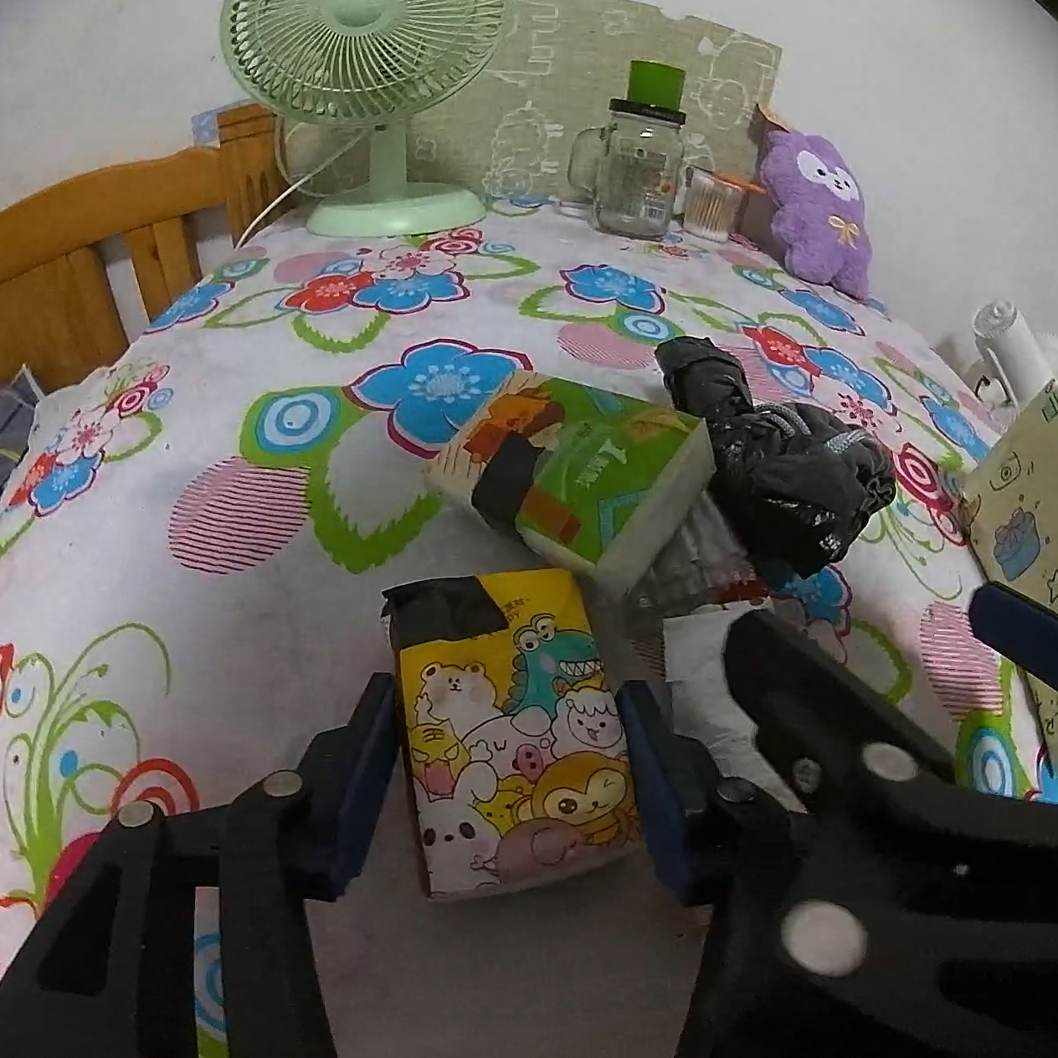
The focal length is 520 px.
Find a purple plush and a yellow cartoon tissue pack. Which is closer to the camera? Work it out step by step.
Purple plush: at (818, 221), depth ≈ 38.1 cm
Yellow cartoon tissue pack: at (516, 761), depth ≈ 9.7 cm
Depths: 9.7 < 38.1
Closer to the camera: yellow cartoon tissue pack
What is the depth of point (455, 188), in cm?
42.7
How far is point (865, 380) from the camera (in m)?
0.280
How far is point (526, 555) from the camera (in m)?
0.163
